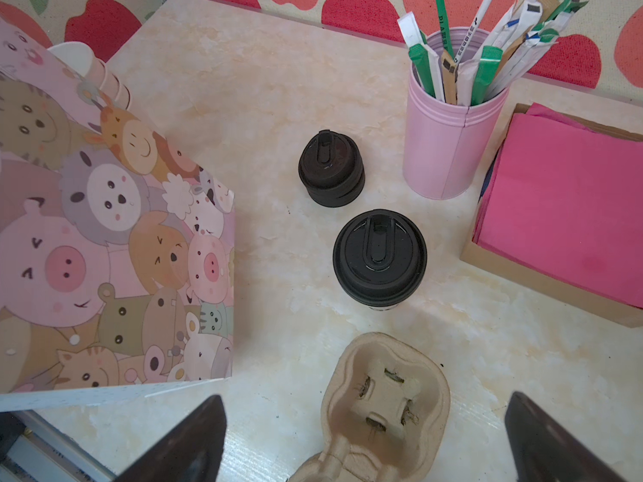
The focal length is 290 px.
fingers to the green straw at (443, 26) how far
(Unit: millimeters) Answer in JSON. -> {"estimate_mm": 345}
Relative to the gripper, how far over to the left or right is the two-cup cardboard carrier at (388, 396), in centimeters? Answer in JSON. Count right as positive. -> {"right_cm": 2.6}
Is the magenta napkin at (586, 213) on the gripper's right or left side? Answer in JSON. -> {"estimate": "right"}
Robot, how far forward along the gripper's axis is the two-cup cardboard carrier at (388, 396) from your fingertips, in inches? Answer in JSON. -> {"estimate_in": 5.5}
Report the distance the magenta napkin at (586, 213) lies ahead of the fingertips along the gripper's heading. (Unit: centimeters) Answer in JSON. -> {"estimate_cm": 26.0}
